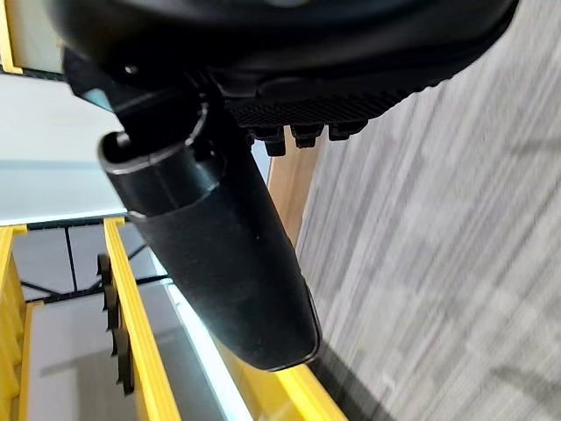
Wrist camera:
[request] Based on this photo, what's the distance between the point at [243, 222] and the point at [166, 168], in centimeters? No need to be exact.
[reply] About 2 centimeters
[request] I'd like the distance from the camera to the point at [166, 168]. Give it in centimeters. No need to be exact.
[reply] About 6 centimeters
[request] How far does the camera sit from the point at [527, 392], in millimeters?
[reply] About 520 millimeters
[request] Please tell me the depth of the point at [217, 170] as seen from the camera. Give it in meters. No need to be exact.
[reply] About 0.06 meters
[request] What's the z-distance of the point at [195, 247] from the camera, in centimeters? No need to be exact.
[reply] About 7 centimeters
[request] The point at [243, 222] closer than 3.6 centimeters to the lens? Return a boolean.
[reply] False
